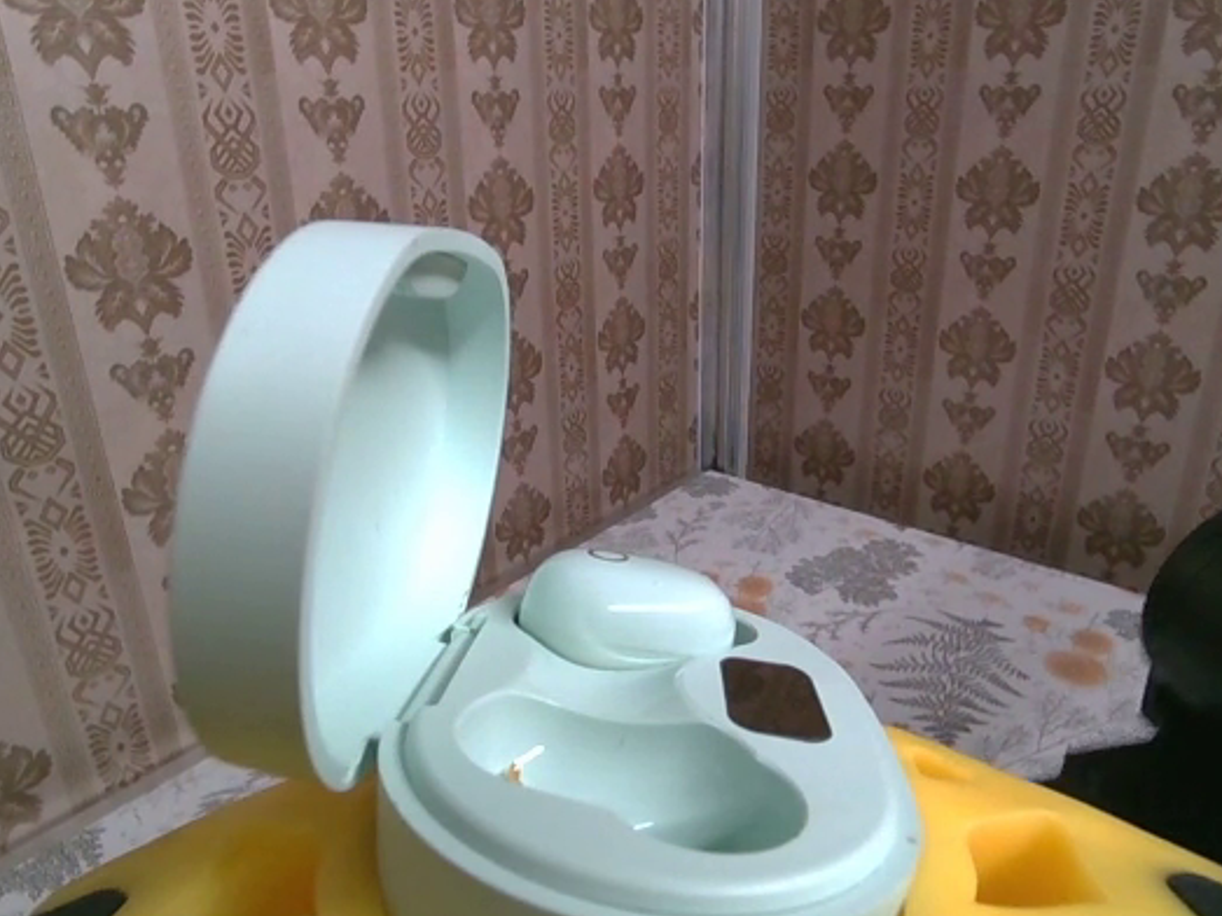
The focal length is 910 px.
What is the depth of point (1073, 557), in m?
0.806
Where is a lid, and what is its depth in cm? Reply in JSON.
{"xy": [293, 557], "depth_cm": 5.0}
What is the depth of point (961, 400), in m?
0.829
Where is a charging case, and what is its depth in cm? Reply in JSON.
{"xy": [578, 854], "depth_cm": 5.1}
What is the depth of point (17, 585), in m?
0.492
